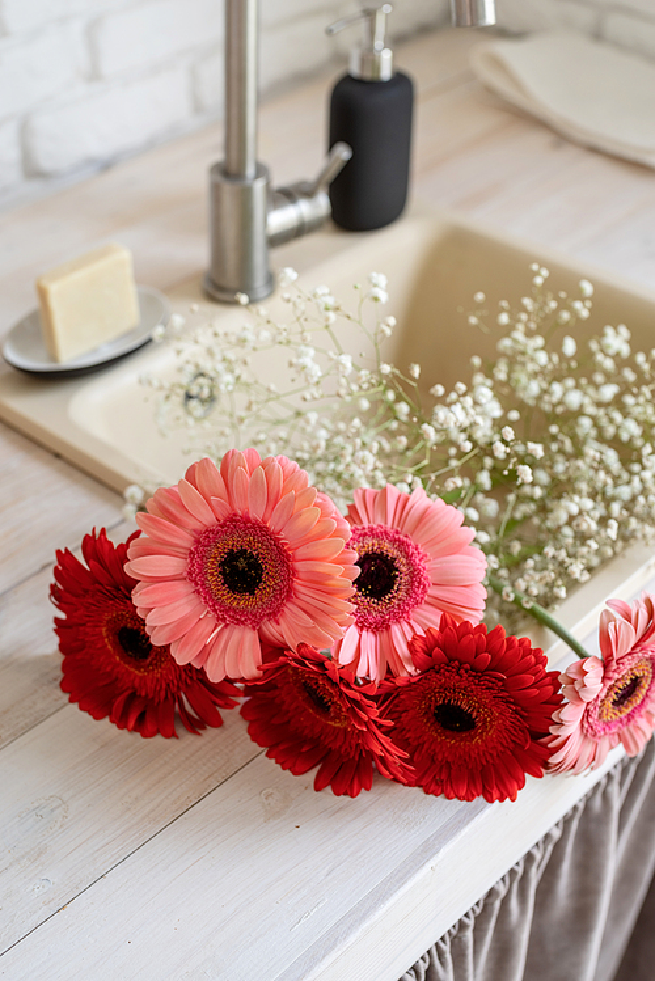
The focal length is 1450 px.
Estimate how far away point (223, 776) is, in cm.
71.0
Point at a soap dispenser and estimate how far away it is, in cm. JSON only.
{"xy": [370, 130], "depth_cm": 101.8}
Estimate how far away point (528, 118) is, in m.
1.287
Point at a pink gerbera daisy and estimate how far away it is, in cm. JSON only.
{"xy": [241, 565], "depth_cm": 63.7}
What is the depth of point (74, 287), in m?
0.896
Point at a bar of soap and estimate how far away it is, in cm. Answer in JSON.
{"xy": [88, 301], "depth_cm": 91.0}
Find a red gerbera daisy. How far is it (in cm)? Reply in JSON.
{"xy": [123, 651], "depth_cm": 69.0}
